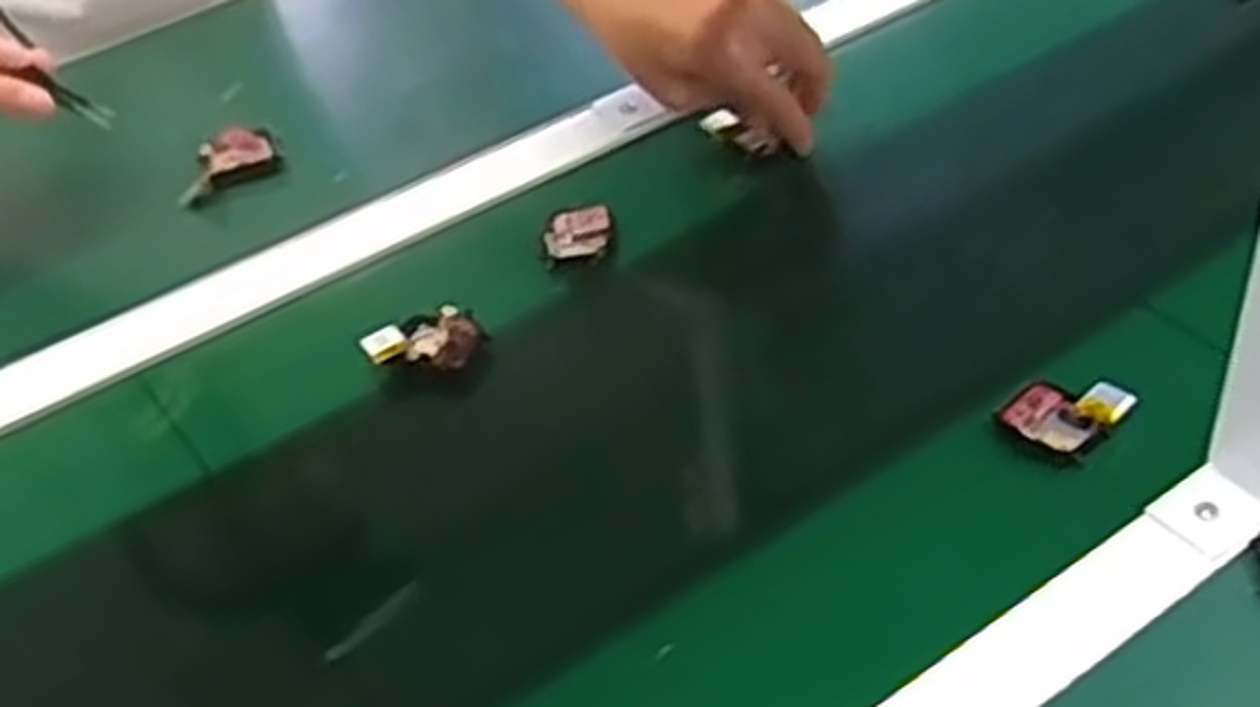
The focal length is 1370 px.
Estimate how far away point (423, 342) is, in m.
0.68
